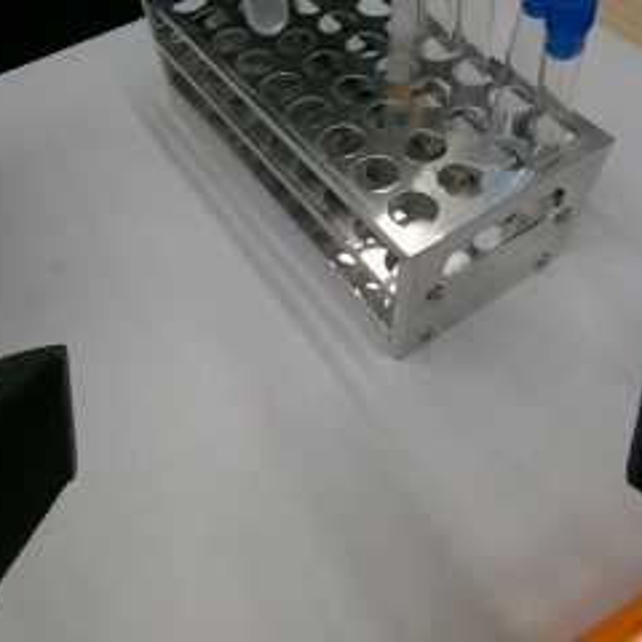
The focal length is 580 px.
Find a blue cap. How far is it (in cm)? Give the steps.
Position in the image: (560, 28)
Edge pixels: (547, 29), (589, 29)
Size in pixels = 589 − 547 = 42 px
Physical size ≈ 1.4 cm
Depth = focal length × physical size ÷ size in pixels = 580 × 1.4 ÷ 42 = 19.3 cm
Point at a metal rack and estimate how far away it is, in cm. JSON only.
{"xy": [434, 218], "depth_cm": 21.2}
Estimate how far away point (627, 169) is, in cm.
31.0
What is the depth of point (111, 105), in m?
0.385
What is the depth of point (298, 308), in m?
0.285
